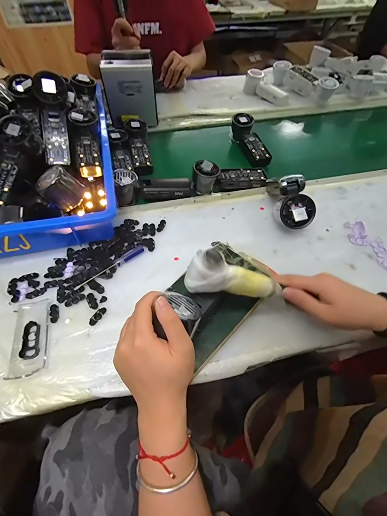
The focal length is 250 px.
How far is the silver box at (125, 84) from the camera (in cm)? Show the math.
Edge pixels: (111, 50), (120, 128)
Physical size across the view ~ 20.9 cm
Apparent size = sqrt((120 - 111)**2 + (128 - 50)**2) = 79 px
Depth = focal length * physical size / apparent size = 250 * 20.9 / 79 = 66.1 cm
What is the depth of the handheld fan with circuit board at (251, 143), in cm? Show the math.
Edge pixels: (236, 113), (262, 168)
Physical size across the view ~ 15.1 cm
Apparent size = sqrt((262 - 236)**2 + (168 - 113)**2) = 61 px
Depth = focal length * physical size / apparent size = 250 * 15.1 / 61 = 61.9 cm
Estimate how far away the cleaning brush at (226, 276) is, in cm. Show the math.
Edge pixels: (184, 280), (280, 287)
Physical size across the view ~ 12.2 cm
Apparent size = sqrt((280 - 184)**2 + (287 - 280)**2) = 96 px
Depth = focal length * physical size / apparent size = 250 * 12.2 / 96 = 31.8 cm
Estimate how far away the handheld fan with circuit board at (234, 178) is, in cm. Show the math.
Edge pixels: (192, 178), (267, 178)
Physical size across the view ~ 16.0 cm
Apparent size = 267 - 192 = 75 px
Depth = focal length * physical size / apparent size = 250 * 16.0 / 75 = 53.3 cm
